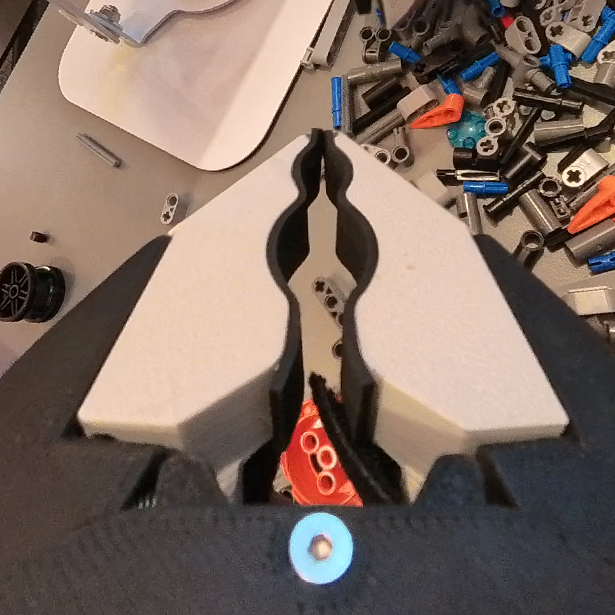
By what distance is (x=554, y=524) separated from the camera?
0.197ft

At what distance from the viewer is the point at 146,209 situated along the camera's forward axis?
0.259 m

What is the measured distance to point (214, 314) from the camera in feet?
0.268

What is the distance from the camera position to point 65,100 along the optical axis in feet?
0.972

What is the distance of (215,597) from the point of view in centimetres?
5.3

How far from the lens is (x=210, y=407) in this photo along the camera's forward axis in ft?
0.232

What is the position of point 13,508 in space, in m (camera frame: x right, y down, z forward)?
(-0.032, 0.020, 0.063)

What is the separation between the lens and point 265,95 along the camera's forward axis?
0.742ft

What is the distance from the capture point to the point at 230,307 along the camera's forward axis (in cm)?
8.3

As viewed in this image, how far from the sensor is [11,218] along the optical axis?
307mm

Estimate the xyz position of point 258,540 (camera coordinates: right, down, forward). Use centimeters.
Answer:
(-0.5, 2.1, 5.6)

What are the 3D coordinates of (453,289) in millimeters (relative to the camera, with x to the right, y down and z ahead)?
(24, -4, 84)
